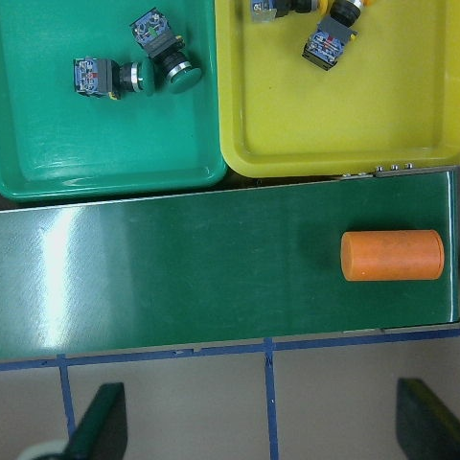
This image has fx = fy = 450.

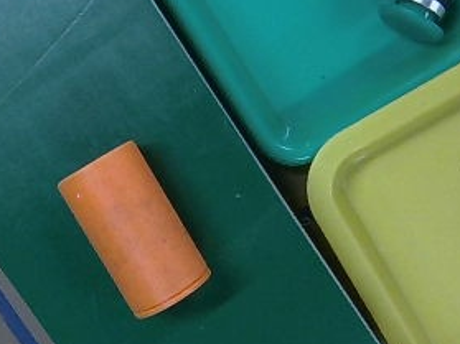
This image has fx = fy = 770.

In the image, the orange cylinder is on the left.
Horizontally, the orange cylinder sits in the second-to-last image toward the right.
